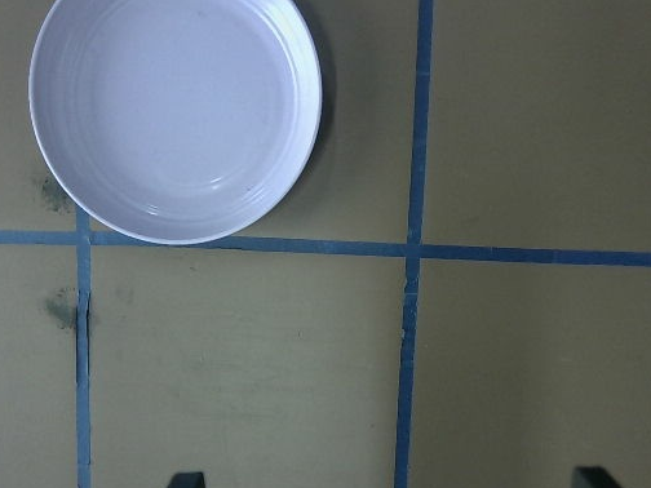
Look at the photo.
Q: Looking at this photo, what's the depth of point (584,69)?
A: 401mm
Q: In this picture, how far from the camera is point (346,351)?
A: 430mm
Q: Estimate how far point (612,22) lies from point (244,102) in the physical scene.
A: 254mm
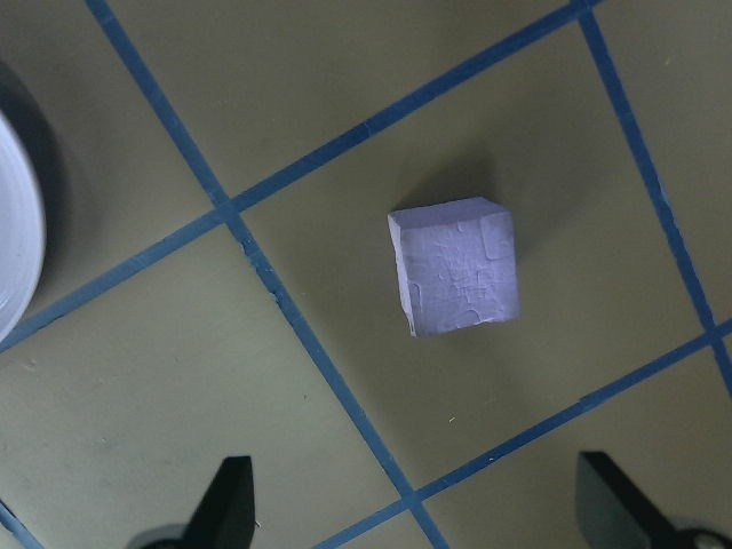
Q: Looking at this photo, what's the depth of point (507,173)?
A: 327mm
Q: In this picture, how far from the camera is point (52,420)?
A: 341mm
Q: Estimate how far point (507,173) lies from point (193,484) in the physical scene.
A: 293mm
